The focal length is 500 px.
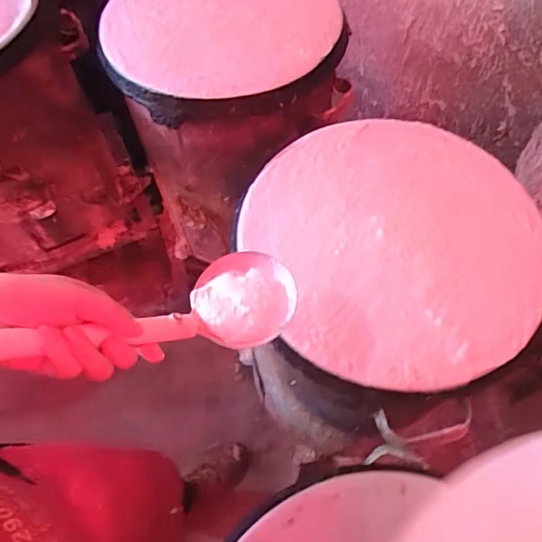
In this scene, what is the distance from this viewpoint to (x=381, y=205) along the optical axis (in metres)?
0.626

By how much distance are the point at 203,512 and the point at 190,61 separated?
0.942 m

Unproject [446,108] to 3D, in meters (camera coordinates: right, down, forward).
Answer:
(0.461, -0.428, 1.301)

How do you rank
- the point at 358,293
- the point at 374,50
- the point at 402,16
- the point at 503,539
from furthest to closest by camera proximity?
the point at 374,50 → the point at 402,16 → the point at 358,293 → the point at 503,539

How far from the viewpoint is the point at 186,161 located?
2.823 ft

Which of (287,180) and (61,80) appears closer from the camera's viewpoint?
(287,180)

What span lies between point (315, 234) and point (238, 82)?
26.4 centimetres

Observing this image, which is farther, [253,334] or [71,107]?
[71,107]

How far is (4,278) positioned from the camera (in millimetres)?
340

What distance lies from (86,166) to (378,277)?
0.680 m

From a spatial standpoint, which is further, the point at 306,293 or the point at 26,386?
the point at 26,386

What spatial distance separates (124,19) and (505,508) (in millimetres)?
833

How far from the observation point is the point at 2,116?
0.789 m

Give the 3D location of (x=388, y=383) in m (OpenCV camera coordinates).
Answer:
(0.124, 0.118, 0.525)

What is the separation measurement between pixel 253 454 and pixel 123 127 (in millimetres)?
914

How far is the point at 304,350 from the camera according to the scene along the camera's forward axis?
542mm

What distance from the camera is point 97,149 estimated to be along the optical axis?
3.258 feet

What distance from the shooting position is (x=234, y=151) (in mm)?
826

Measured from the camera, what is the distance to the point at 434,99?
1.308 m

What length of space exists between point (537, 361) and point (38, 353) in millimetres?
1042

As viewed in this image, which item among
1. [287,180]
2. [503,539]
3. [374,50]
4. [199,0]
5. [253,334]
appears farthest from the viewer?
[374,50]

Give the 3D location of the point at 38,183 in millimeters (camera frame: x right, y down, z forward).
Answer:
(-445, -169, 993)

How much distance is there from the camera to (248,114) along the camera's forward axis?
0.735 m
